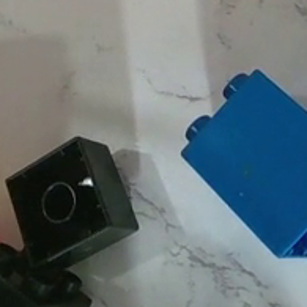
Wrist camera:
Estimate the distance between the camera and the blue lego seen at (284, 162).
1: 7 centimetres 2: 16 centimetres
Answer: 2
Estimate the distance between the camera and the point at (65, 205).
1: 84 centimetres 2: 20 centimetres 3: 172 centimetres 4: 41 centimetres
Answer: 2
Estimate the distance between the camera and the point at (58, 123).
1: 4 centimetres 2: 7 centimetres 3: 13 centimetres 4: 23 centimetres
Answer: 4
Estimate the distance between the camera and the point at (21, 92).
1: 49 centimetres 2: 100 centimetres 3: 24 centimetres
Answer: 3
Estimate the distance between the camera and the point at (112, 232).
1: 19 centimetres 2: 34 centimetres
Answer: 1
Estimate the distance between the camera and the point at (276, 93).
1: 66 centimetres 2: 16 centimetres 3: 33 centimetres 4: 132 centimetres
Answer: 2
In the actual world, the blue lego seen at (284, 162) is how far from the point at (21, 92)?
1: 18 centimetres 2: 40 centimetres 3: 27 centimetres 4: 12 centimetres
Answer: 4
